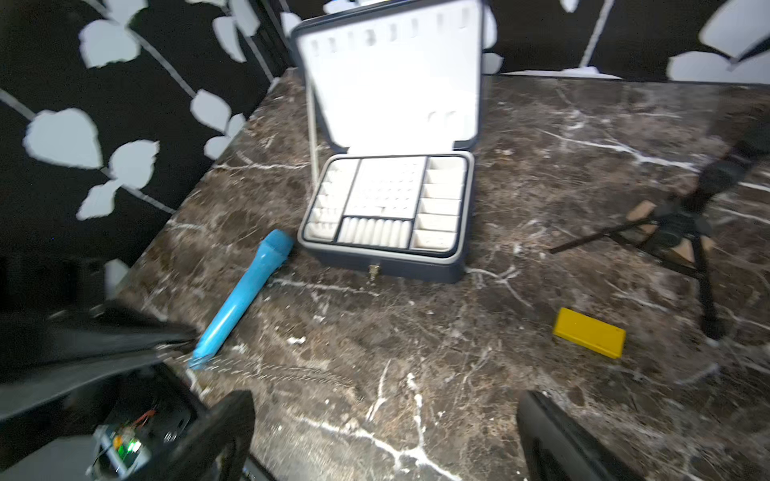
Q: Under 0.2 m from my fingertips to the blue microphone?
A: no
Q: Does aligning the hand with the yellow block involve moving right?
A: yes
